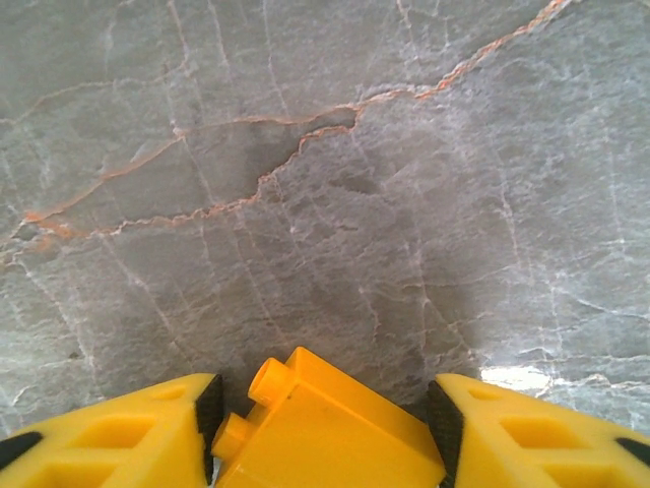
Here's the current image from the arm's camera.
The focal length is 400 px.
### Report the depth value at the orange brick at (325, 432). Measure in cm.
7.7 centimeters.

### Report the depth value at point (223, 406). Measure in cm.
9.3 centimeters.

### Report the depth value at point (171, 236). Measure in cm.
8.7 centimeters.

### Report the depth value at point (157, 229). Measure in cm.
8.6 centimeters.

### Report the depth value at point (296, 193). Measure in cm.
8.6 centimeters.

